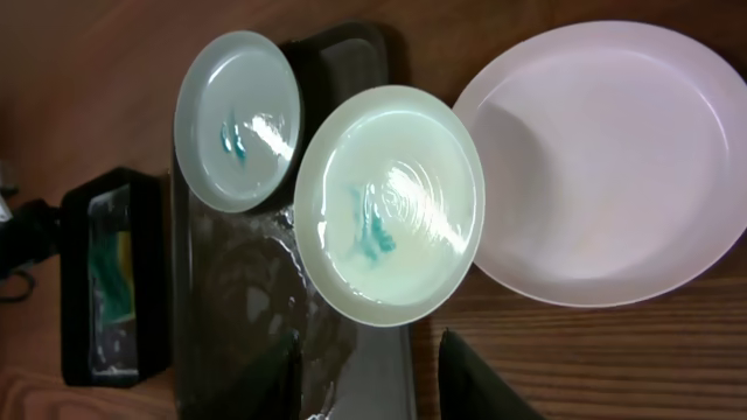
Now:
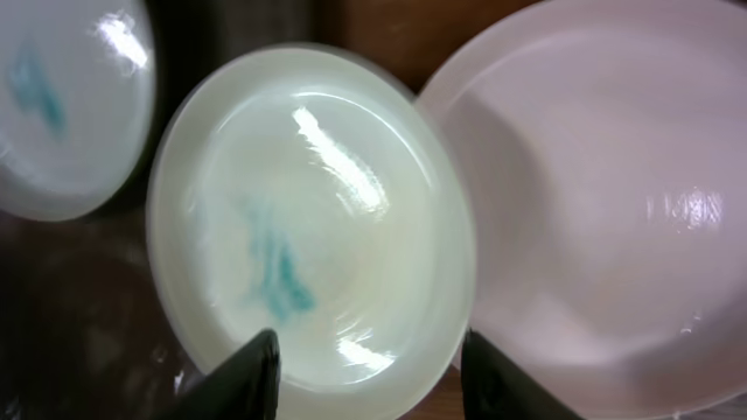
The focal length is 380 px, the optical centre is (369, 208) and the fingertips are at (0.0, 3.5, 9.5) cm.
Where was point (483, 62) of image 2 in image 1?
[494, 82]
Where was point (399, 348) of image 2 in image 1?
[451, 266]
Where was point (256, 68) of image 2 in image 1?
[357, 103]
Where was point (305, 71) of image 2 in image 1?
[387, 101]
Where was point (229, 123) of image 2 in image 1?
[341, 140]
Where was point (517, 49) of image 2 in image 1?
[516, 70]
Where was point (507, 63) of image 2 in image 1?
[510, 80]
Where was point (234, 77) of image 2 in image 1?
[344, 111]
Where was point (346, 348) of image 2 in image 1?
[415, 272]
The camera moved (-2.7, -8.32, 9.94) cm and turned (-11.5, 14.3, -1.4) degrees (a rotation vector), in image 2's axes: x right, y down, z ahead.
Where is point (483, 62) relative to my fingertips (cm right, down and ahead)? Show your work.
Match in image 1: (494, 82)
Lens distortion: small
Without the rotation = (494, 82) rotated by (11.5, -14.3, 1.4) degrees = (405, 1)
Parallax in x = 405 - 483 = -78 px
Pixels from centre = 405 - 369 = 36 px
Depth = (focal length * move right - pixels from centre * move ahead) / parallax = (380 * (-2.7) - 36 * 9.94) / (-78) = (-1026 - 357.84) / (-78) = -1383.84 / (-78) = 17.7 cm
Right of the camera = (x - centre x) * depth / focal length = (483 - 369) * 17.7 / 380 = 5.3 cm
Down from the camera = (y - centre y) * depth / focal length = (62 - 208) * 17.7 / 380 = -6.8 cm
Offset = (right, down, depth) - fingertips = (5.3, -6.8, 17.7) - (0.0, 3.5, 9.5) = (5.3, -10.3, 8.2) cm
Between the fingers? no
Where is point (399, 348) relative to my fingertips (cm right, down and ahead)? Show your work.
Match in image 1: (451, 266)
Lens distortion: small
Without the rotation = (451, 266) rotated by (11.5, -14.3, 1.4) degrees = (354, 189)
Parallax in y = 189 - 348 = -159 px
Pixels from centre = 189 - 208 = -19 px
Depth = (focal length * move down - pixels from centre * move ahead) / parallax = (380 * (-8.32) - (-19) * 9.94) / (-159) = (-3161.6 - (-188.86)) / (-159) = -2972.74 / (-159) = 18.7 cm
Right of the camera = (x - centre x) * depth / focal length = (399 - 369) * 18.7 / 380 = 1.5 cm
Down from the camera = (y - centre y) * depth / focal length = (348 - 208) * 18.7 / 380 = 6.9 cm
Offset = (right, down, depth) - fingertips = (1.5, 6.9, 18.7) - (0.0, 3.5, 9.5) = (1.5, 3.4, 9.2) cm
Between the fingers? no
